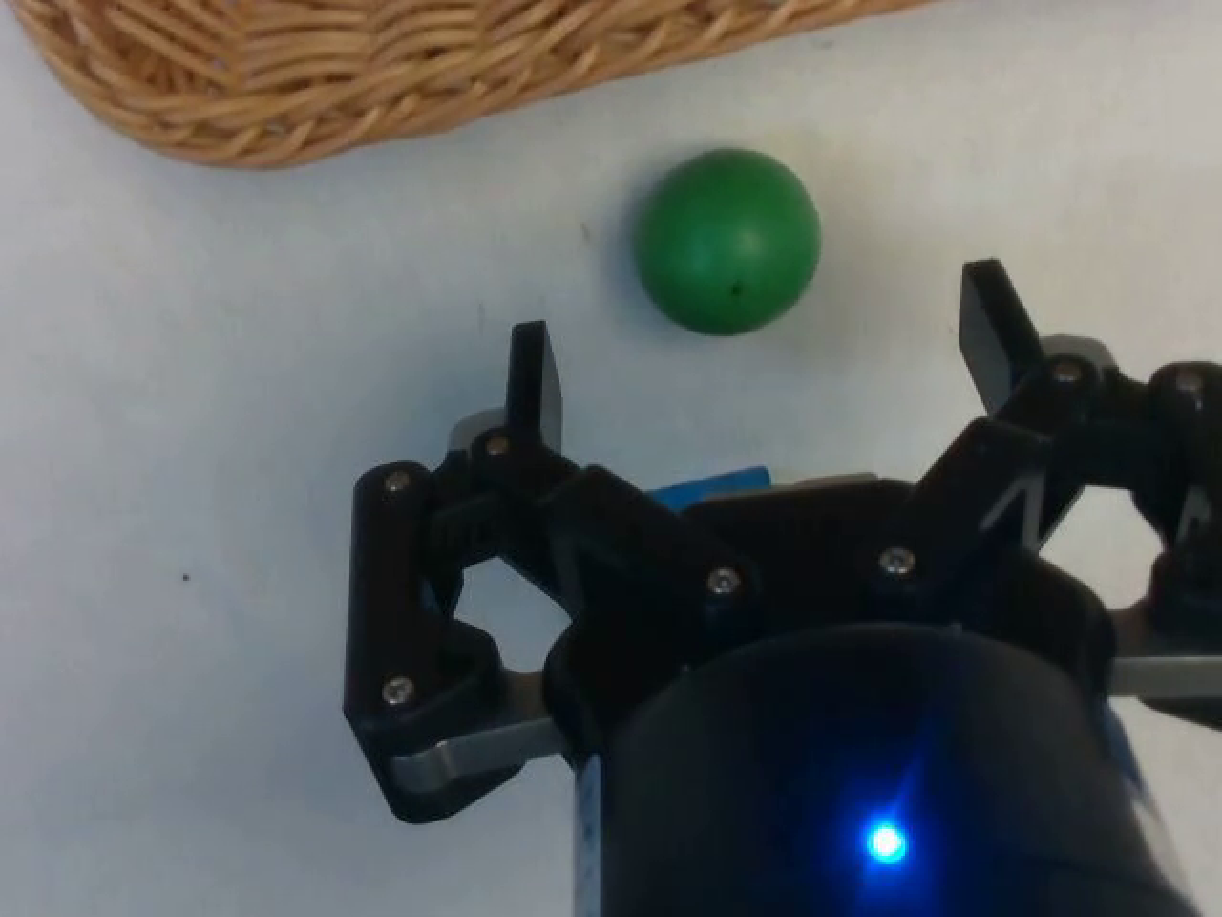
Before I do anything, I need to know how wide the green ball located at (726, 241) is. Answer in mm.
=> 42 mm.
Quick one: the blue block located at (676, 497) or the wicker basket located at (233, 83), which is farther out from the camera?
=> The blue block.
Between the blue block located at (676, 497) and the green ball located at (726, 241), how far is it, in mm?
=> 102 mm.
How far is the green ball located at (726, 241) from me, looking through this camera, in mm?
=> 256 mm.
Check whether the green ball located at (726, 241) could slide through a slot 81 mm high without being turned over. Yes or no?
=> Yes.
